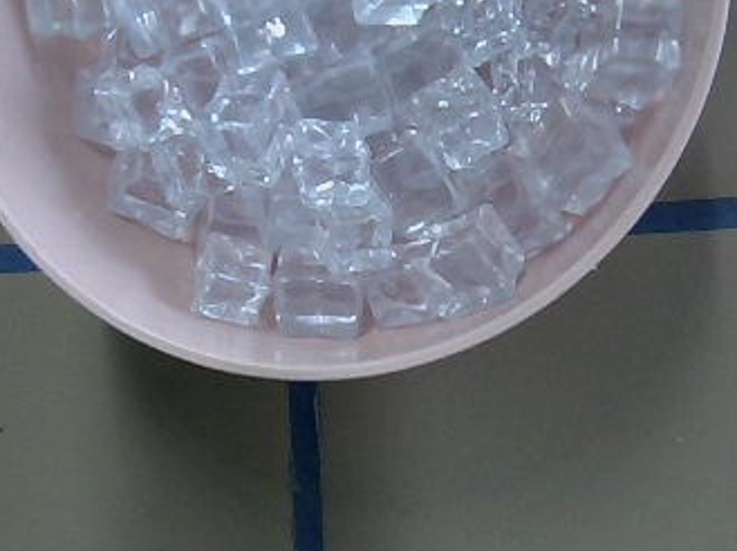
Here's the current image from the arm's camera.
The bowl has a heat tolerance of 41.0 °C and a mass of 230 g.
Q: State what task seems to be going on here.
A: The robot or gripper seems to be about to scoop or pick up clear cubes from the bowl.
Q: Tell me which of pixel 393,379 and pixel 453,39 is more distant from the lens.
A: pixel 393,379
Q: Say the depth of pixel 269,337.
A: 294 mm
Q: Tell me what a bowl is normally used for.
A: A bowl is normally used for holding food or other loose items.
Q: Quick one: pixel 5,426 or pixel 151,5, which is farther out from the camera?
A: pixel 5,426
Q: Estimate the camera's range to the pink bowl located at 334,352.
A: 279 mm
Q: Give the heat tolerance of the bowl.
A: 41.0 °C
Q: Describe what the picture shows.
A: A pale pink bowl filled with clear, ice-like cubes sits on a grayish surface marked with dark blue strips.
